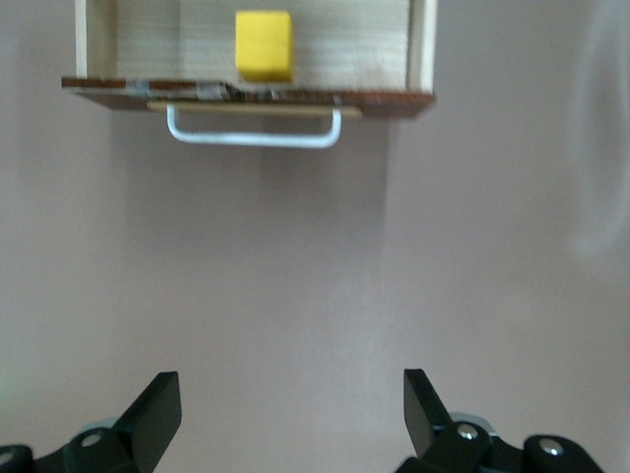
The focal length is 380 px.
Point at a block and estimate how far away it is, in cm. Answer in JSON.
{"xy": [265, 44], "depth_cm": 33.6}
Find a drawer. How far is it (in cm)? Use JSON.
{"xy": [346, 33], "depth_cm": 38.2}
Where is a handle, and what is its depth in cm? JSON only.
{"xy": [254, 138], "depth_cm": 35.6}
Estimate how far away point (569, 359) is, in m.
0.506
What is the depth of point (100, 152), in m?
0.510
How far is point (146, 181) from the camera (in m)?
0.510
